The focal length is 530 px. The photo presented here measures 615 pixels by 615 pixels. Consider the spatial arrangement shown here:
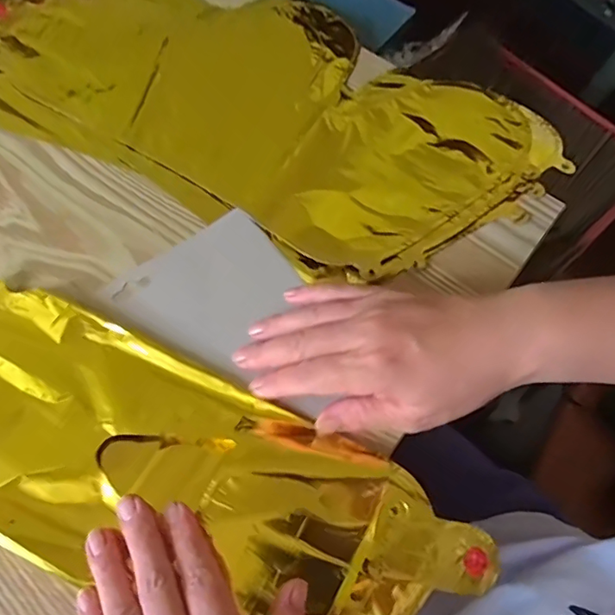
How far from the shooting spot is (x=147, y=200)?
0.391m

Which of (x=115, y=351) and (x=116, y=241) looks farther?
(x=116, y=241)

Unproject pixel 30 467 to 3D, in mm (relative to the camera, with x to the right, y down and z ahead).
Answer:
(-154, 89, 278)

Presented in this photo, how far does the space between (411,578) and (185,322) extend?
205 mm

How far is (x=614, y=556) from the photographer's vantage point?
1.041 ft

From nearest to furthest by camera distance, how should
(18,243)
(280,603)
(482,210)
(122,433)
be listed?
(280,603), (122,433), (18,243), (482,210)

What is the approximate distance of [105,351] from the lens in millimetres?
320

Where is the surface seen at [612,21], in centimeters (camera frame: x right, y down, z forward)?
(91.0, -83.4, 178.9)

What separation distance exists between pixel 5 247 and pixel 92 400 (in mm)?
135

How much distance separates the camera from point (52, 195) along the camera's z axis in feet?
1.267

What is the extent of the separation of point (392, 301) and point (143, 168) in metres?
0.220

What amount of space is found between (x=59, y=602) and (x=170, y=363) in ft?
0.473

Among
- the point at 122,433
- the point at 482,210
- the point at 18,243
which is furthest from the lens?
the point at 482,210

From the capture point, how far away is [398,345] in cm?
27.5

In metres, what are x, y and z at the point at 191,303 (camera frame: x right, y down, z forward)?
(-0.078, -0.001, 0.351)

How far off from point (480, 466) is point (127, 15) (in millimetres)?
512

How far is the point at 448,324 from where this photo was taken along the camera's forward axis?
0.284 m

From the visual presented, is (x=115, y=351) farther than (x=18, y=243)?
No

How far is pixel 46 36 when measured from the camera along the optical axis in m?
0.459

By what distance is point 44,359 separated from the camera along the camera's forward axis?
315 millimetres

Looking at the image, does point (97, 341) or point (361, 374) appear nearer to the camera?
point (361, 374)

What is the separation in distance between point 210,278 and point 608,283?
0.782ft

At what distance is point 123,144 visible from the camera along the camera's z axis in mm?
413
